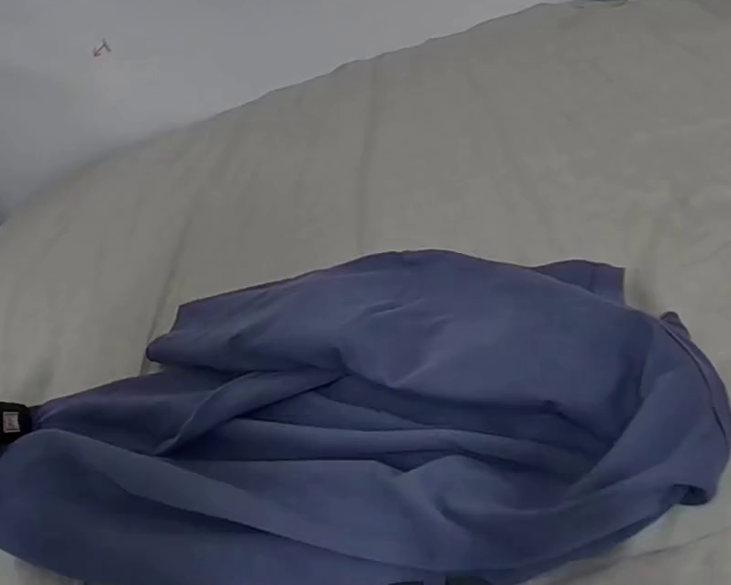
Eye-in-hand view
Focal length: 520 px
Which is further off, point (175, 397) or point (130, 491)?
Point (175, 397)
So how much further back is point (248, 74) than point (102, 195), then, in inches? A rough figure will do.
10 inches
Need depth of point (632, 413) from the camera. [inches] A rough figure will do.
8 inches
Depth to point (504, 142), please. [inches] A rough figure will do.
20 inches
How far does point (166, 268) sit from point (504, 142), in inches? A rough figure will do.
15 inches
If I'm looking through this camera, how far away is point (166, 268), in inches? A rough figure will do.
21 inches
